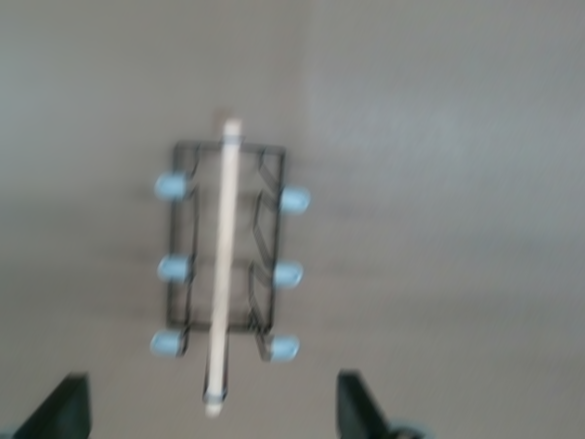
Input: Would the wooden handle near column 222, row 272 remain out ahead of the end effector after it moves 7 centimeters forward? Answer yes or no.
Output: Yes
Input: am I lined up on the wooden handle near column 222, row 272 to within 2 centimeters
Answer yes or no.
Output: Yes
